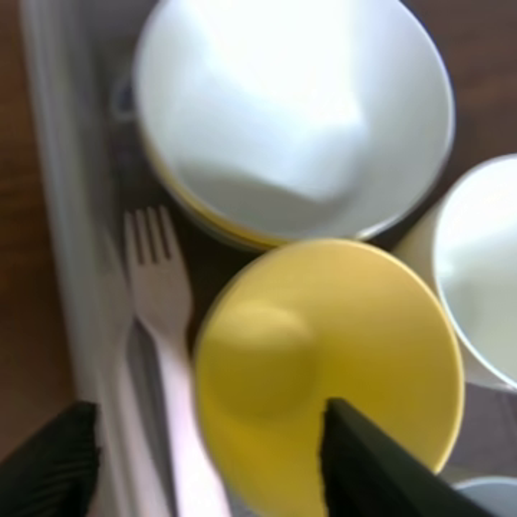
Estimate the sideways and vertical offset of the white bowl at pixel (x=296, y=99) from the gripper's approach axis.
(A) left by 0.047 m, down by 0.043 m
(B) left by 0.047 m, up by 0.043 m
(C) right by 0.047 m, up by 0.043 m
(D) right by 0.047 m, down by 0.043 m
C
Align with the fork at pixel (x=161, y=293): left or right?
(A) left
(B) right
A
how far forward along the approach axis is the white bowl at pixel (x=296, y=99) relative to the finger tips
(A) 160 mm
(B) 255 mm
A
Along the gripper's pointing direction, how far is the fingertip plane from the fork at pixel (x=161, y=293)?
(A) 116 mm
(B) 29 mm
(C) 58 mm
A
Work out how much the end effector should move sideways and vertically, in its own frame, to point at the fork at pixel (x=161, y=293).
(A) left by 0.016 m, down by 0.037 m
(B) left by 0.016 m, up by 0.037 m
A
